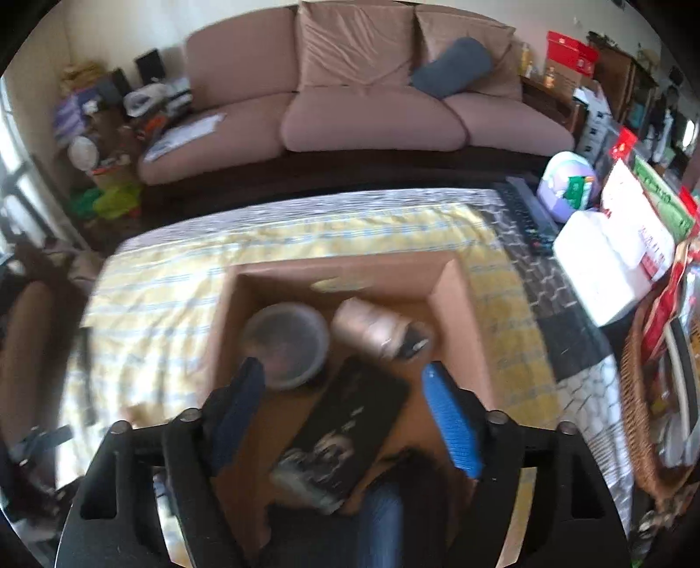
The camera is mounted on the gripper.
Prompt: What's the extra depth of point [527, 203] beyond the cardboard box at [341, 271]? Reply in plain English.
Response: Point [527, 203] is farther from the camera than the cardboard box at [341, 271] by 121mm.

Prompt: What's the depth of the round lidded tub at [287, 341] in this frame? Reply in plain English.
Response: From the lens, the round lidded tub at [287, 341] is about 242mm away.

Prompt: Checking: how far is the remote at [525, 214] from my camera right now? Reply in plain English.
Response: The z-distance from the camera to the remote at [525, 214] is 377mm.

